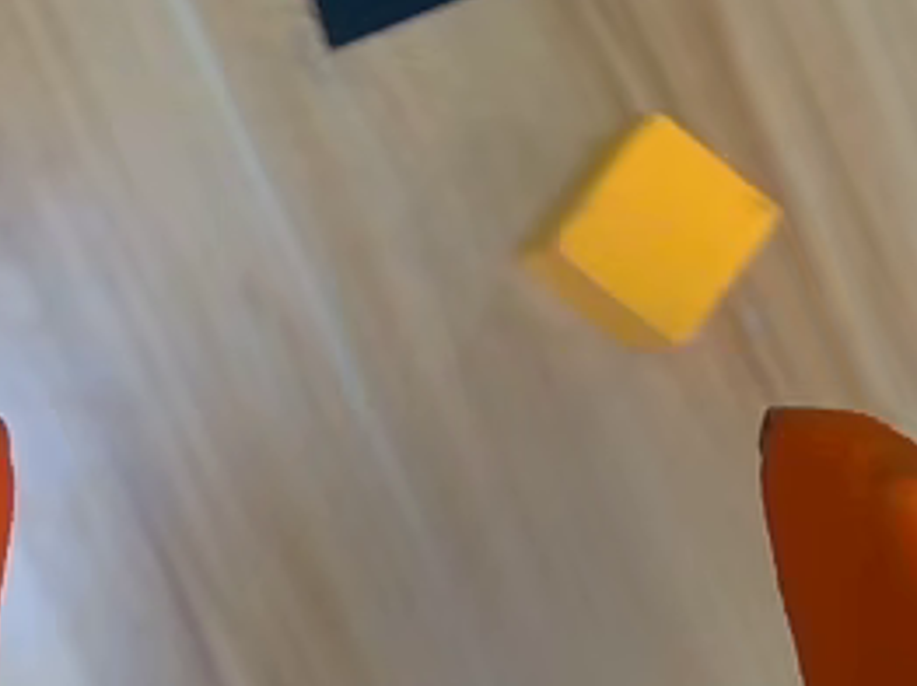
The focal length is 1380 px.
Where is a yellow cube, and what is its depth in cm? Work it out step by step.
Pixel: (659, 232)
Edges: (590, 187), (723, 295)
Size in the image = √((723 - 590)² + (295 - 187)²) = 171 px
Real size ≈ 3.9 cm
Depth = focal length · real size / size in the image = 1380 · 3.9 / 171 = 31.5 cm
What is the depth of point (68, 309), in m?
0.337
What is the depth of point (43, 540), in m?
0.336
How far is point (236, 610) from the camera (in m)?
0.340
